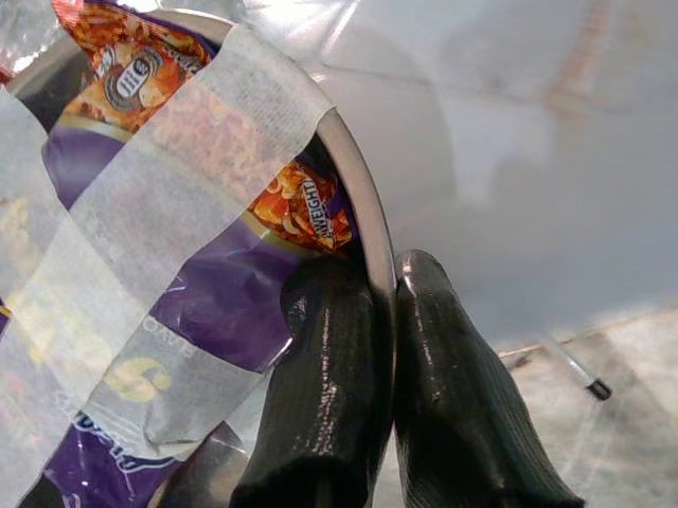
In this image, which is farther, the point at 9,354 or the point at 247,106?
the point at 9,354

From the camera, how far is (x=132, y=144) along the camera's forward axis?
102mm

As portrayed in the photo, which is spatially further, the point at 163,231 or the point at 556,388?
the point at 556,388

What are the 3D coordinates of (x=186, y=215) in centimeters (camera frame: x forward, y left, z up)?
(10.0, 3.6, 0.8)

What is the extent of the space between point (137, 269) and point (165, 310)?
1.2cm

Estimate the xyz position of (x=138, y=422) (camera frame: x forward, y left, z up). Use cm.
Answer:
(11.4, 5.3, -4.6)

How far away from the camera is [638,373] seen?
0.725 metres

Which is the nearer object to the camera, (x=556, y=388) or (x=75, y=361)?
(x=75, y=361)

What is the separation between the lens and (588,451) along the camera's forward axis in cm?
69.7

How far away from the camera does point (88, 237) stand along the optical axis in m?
0.110

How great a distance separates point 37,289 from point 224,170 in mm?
67

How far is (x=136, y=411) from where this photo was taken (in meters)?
0.113

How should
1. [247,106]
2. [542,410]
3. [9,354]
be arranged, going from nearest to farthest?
[247,106] < [9,354] < [542,410]

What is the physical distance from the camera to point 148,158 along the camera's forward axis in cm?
10.1

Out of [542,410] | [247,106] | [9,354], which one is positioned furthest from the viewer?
[542,410]

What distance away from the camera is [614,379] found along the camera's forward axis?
73.4 cm

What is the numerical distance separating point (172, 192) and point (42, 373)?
69 millimetres

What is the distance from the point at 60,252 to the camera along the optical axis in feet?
0.373

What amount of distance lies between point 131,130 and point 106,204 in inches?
0.78

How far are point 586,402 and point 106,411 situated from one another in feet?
2.679

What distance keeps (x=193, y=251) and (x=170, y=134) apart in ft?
0.090

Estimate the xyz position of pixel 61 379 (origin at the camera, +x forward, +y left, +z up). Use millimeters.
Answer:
(118, 77, -36)

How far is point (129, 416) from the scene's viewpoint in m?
0.113
